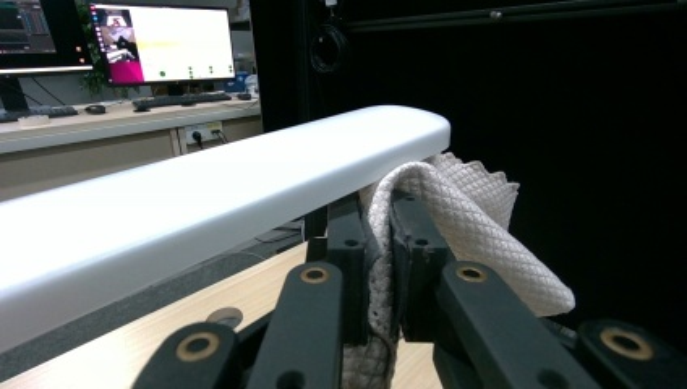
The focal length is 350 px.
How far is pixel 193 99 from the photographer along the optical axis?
1.707 m

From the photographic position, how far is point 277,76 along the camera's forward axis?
1.437 m

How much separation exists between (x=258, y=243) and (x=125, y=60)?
1.095 metres

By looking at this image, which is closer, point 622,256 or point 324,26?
point 622,256

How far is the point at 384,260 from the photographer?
0.298ft

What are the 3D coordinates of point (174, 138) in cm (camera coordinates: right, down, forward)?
(-73.3, -24.7, 152.0)

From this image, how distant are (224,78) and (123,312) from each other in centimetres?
123.9

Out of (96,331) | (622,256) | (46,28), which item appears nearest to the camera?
(622,256)

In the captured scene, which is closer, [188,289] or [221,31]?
[188,289]

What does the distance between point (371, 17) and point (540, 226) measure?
0.892 m

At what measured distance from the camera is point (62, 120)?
1.342m

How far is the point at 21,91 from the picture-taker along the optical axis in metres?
1.543

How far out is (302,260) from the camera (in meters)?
0.613

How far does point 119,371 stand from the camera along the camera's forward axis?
40.3 cm

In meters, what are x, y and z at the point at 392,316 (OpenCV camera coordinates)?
(0.012, 0.030, 0.087)

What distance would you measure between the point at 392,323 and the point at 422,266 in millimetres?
19

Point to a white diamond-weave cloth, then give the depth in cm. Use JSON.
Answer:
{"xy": [454, 219], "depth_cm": 12.1}

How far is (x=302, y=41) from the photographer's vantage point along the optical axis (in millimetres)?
1374
